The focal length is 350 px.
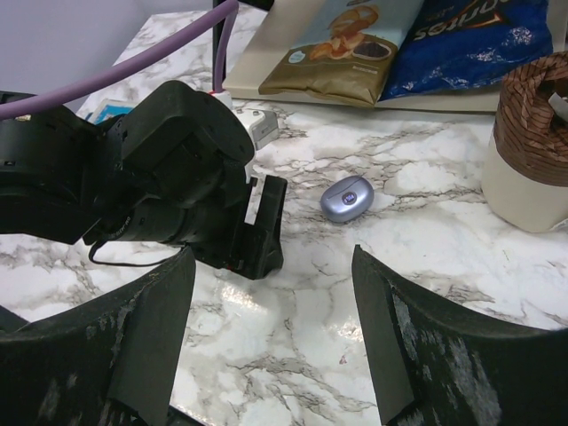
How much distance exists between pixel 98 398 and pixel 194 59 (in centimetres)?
72.5

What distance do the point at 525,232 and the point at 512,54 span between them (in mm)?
181

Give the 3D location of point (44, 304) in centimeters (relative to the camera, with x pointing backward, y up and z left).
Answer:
(-50.4, -13.2, 35.3)

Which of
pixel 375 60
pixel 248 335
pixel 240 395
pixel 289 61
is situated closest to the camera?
pixel 240 395

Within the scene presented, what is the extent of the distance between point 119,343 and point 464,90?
0.44 meters

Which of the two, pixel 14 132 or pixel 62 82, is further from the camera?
pixel 62 82

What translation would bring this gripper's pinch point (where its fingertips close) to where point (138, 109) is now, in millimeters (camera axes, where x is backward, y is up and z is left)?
(-63, 84, 85)

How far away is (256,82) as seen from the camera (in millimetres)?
549

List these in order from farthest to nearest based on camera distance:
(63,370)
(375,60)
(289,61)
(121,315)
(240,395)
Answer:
(289,61) > (375,60) > (240,395) > (121,315) > (63,370)

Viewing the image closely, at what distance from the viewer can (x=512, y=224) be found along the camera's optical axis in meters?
0.35

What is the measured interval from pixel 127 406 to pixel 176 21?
0.89 meters

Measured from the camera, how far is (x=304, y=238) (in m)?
0.42

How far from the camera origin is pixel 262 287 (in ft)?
1.34

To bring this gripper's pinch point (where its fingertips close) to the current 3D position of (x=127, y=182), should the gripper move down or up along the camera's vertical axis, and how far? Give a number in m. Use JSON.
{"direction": "up", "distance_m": 0.039}

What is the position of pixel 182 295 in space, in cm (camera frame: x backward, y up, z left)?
(-13.1, -3.1, 3.9)

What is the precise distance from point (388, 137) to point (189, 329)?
0.35m

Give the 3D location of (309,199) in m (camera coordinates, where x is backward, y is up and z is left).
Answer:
(-0.446, 0.020, -0.029)

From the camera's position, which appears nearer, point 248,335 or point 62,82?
point 248,335

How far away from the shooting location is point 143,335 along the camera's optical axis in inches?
3.76

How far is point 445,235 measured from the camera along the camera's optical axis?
369 millimetres

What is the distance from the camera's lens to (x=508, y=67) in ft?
1.16

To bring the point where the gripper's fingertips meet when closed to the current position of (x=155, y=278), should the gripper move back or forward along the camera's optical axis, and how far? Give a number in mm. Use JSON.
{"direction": "back", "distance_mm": 38}

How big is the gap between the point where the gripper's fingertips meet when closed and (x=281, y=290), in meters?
0.26

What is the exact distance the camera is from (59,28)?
0.71 metres

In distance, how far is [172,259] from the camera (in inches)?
5.24

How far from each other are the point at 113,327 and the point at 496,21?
0.45 meters

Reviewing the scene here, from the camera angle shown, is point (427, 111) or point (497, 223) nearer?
point (497, 223)
